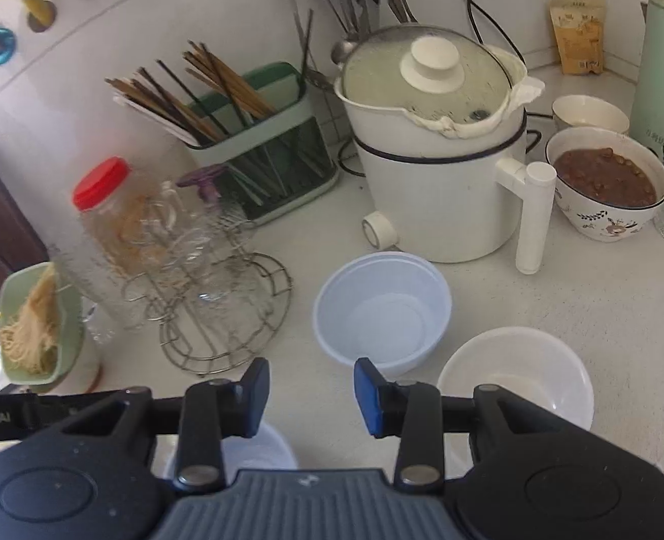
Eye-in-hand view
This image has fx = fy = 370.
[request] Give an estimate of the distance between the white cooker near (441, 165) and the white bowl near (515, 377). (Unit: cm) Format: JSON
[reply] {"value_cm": 17.7}
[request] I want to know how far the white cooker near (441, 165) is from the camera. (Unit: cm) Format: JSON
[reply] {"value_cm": 27.7}
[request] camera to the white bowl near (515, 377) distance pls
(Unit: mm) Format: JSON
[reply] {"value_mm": 265}
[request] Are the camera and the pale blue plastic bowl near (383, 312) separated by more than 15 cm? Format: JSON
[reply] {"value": true}
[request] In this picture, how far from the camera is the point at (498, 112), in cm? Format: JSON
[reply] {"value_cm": 24.7}
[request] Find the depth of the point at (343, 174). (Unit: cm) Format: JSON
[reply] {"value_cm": 52.5}
